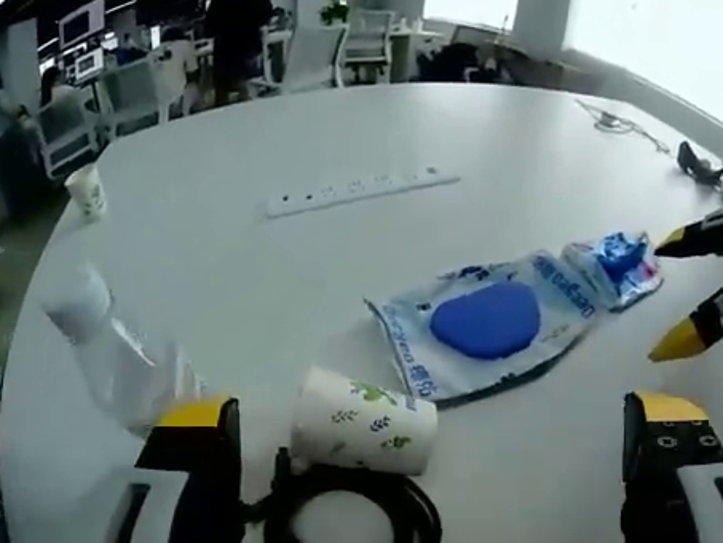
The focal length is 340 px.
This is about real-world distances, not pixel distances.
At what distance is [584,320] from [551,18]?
2.936 metres

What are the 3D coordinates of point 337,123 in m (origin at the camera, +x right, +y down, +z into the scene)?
(-0.059, -0.308, 0.665)

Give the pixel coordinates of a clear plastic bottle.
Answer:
(110,344)

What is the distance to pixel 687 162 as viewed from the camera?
0.609 m

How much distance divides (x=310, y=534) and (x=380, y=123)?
2.265 ft

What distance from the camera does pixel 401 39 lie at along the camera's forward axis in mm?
2649

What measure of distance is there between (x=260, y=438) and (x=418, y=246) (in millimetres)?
261

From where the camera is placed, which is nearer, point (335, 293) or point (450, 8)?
point (335, 293)

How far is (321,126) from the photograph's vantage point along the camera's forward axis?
0.651 meters

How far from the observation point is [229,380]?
26.5 cm

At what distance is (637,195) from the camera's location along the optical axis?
1.599 ft

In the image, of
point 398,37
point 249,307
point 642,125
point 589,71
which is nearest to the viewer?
point 249,307

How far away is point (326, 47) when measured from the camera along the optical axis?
5.727 feet

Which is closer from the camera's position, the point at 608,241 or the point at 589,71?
the point at 608,241

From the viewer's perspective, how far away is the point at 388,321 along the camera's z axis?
0.280 m

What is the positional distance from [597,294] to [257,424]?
35.5 cm

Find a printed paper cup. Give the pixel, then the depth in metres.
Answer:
[363, 420], 0.179 metres

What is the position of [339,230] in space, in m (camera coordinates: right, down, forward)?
(-0.027, -0.048, 0.404)

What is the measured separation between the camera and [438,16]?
3.189 metres
